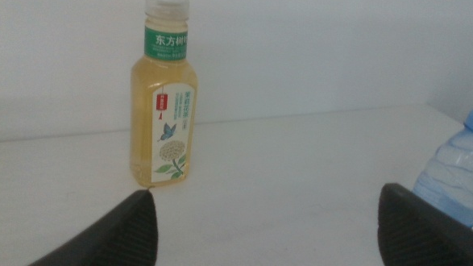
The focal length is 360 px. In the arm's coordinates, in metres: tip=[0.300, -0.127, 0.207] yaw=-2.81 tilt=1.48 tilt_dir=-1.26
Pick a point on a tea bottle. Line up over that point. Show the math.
Tea bottle: pixel (167, 96)
Going straight down, the gripper lands: below the image
Offset right in the image ~ -0.074 m
Offset up in the image ~ 0.242 m
Image right, in the arm's axes = (cos(yaw), sin(yaw)) = (cos(-2.81), sin(-2.81)) = (-0.946, -0.326)
Image up, in the arm's axes = (-sin(yaw), cos(yaw)) = (0.326, -0.946)
Move = offset right * image right + offset up * image up = -0.074 * (-0.946, -0.326) + 0.242 * (0.326, -0.946) = (0.149, -0.205) m
Goal = tip + move = (0.300, -0.127) + (0.149, -0.205) = (0.449, -0.332) m
Distance to move = sqrt(0.149**2 + (-0.205)**2) = 0.253 m
Lined up before moving (within 0.02 m)? 0.253 >= 0.02, so no
